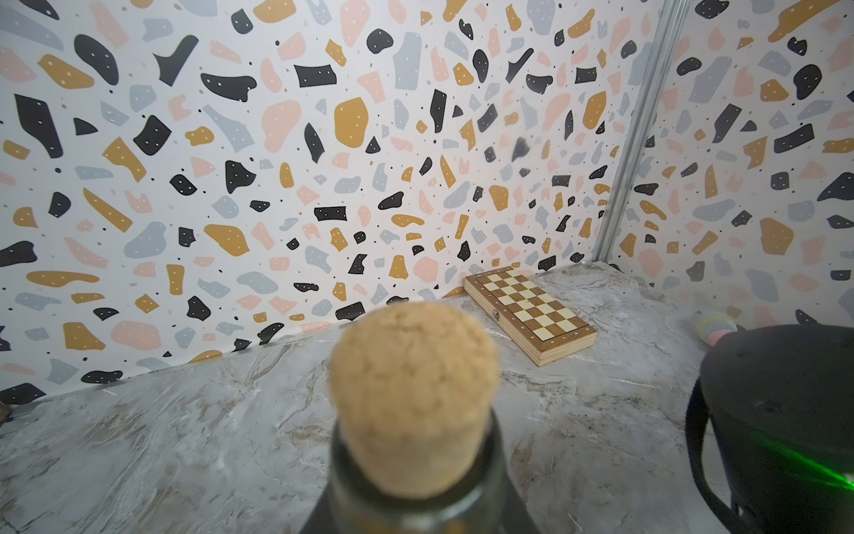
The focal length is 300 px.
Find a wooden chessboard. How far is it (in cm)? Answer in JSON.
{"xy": [549, 332], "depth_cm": 50.8}
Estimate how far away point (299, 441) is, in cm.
38.3
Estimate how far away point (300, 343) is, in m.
0.531
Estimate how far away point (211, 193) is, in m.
0.432
